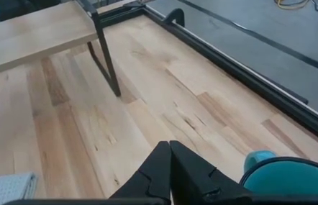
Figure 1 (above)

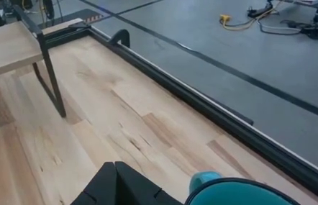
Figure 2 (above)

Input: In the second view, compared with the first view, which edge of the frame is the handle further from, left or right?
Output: right
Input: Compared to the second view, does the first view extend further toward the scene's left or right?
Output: left
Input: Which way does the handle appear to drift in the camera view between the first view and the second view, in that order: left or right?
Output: left
